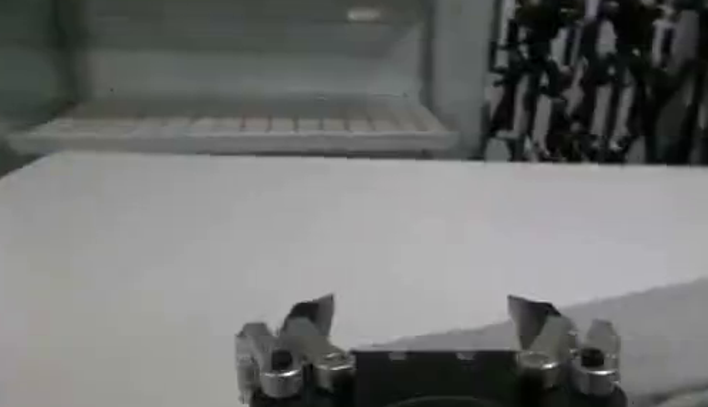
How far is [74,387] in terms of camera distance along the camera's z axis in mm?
293

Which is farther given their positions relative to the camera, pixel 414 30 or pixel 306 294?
pixel 414 30

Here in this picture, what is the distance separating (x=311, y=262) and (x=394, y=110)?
865 mm

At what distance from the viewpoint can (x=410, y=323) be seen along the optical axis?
1.140 feet

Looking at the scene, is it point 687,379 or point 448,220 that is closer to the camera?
point 687,379

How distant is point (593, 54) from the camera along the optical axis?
1.13 metres

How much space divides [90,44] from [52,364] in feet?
3.80

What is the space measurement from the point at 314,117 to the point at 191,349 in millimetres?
878

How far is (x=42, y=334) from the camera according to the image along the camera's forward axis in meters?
0.34

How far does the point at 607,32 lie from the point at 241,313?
1.28 meters

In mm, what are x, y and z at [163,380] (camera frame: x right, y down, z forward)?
(-115, 108, 298)

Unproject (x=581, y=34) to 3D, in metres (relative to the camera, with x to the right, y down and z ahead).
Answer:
(0.506, -0.374, 0.996)

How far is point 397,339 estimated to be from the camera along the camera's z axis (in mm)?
332

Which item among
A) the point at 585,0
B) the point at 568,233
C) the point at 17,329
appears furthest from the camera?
the point at 585,0

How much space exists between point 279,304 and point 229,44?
1.07m

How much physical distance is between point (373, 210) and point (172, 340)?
258 millimetres

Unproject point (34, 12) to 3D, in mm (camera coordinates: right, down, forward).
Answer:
(-743, -448, 1153)

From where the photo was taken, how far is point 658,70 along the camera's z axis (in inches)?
52.35

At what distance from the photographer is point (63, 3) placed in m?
1.19

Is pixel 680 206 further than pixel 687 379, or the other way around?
pixel 680 206

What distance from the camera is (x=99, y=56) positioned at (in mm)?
1250

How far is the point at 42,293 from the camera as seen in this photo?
1.241 feet

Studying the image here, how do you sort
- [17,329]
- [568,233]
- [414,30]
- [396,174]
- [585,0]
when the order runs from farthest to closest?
[414,30] > [585,0] > [396,174] > [568,233] > [17,329]
